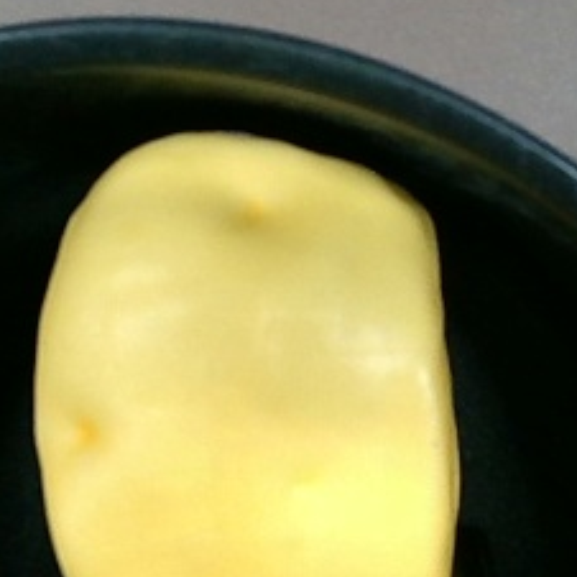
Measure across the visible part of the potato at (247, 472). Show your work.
Physical span ≈ 5.0 cm
Endpoints: (42, 472), (458, 472)
Apparent span = 458 − 42 = 416 px
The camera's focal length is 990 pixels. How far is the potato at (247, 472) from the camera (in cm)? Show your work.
Depth = focal length × physical span / apparent span = 990 × 5.0 / 416 = 11.9 cm
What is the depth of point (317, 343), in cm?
11.7
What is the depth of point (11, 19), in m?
0.19
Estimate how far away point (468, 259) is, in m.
0.17
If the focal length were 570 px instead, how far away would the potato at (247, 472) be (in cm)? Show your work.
Depth = focal length × physical span / apparent span = 570 × 5.0 / 416 = 6.9 cm
